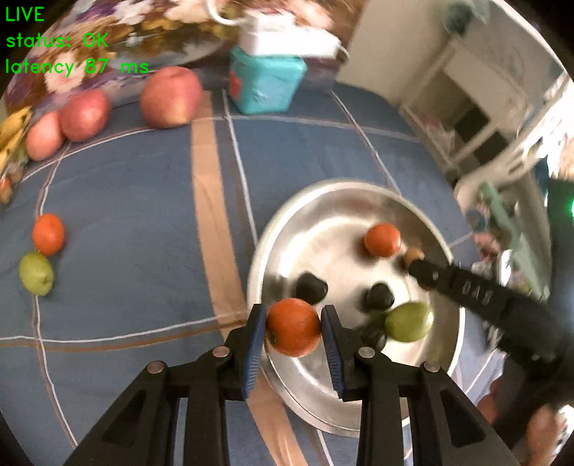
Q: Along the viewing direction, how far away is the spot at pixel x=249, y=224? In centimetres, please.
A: 18.4 centimeters
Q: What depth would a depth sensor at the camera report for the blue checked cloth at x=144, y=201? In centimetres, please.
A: 16.3 centimeters
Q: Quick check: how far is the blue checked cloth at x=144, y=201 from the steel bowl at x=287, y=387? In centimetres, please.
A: 18.9 centimeters
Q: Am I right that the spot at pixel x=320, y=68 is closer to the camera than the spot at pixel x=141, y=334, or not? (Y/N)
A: N
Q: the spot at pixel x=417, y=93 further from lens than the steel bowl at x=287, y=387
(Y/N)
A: Y
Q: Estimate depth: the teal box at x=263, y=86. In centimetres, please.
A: 20.7 centimeters
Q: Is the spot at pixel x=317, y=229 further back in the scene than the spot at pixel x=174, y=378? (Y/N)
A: Y
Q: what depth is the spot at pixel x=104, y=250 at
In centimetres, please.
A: 13.9 centimeters
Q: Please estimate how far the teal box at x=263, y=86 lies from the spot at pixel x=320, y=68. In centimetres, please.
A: 14.4 centimeters
